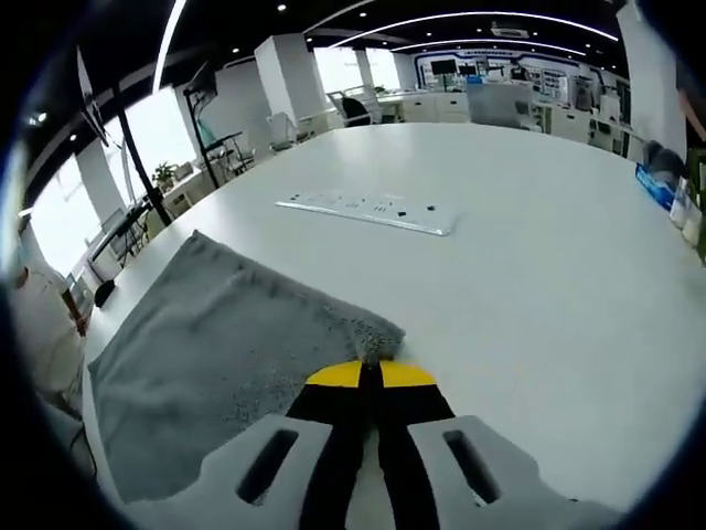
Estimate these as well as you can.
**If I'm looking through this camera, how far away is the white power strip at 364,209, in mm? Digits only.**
285

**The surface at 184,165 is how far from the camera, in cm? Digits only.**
214.9

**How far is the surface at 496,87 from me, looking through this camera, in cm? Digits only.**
137.2

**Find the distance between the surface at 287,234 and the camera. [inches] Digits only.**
11.0

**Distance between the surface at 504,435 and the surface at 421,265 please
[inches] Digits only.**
5.7

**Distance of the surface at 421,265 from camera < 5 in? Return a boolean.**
False

